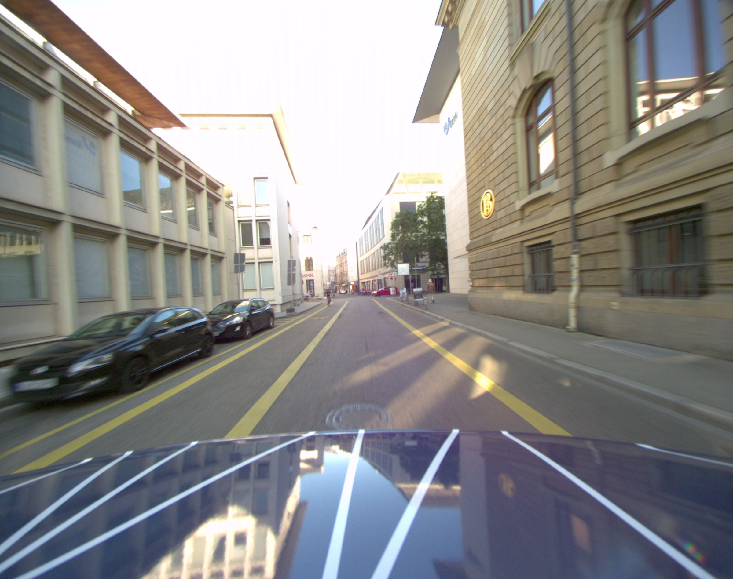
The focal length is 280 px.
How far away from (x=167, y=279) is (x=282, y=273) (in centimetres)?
908

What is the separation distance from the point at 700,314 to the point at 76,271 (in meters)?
15.4

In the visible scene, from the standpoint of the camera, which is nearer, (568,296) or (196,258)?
(568,296)

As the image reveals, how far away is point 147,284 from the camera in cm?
1166

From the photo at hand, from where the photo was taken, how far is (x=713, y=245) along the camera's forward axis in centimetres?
458

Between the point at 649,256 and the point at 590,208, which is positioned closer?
the point at 649,256

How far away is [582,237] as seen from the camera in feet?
23.0

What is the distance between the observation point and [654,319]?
17.7ft

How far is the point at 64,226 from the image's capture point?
8148 mm

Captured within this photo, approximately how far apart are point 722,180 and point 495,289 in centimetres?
753

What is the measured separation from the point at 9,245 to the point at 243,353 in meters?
6.92

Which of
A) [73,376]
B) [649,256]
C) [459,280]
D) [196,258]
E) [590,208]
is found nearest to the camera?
[73,376]

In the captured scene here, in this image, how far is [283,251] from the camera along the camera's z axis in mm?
22621

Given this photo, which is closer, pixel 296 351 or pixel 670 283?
pixel 670 283

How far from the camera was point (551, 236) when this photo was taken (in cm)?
823

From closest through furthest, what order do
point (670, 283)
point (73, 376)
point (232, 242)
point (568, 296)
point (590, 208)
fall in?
1. point (73, 376)
2. point (670, 283)
3. point (590, 208)
4. point (568, 296)
5. point (232, 242)

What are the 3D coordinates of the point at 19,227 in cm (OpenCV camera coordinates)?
(-925, -163, 727)

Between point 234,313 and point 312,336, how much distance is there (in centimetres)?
309

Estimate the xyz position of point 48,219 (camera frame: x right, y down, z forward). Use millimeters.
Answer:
(-8996, -1964, 7716)

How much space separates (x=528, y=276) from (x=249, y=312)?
10.1 metres

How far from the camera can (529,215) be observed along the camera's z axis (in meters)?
9.40

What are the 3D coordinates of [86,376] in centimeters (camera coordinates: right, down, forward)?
(-439, 135, 428)

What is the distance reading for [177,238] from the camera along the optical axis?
45.0 ft
